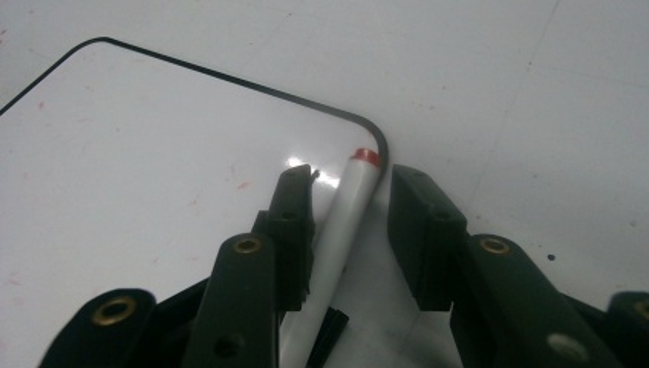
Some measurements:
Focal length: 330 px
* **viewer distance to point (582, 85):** 12.4 centimetres
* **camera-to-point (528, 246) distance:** 10.0 centimetres
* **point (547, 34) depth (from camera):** 13.9 centimetres
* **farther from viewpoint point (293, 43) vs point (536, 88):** point (293, 43)
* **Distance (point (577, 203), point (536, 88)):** 4.9 centimetres
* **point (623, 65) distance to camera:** 12.5 centimetres
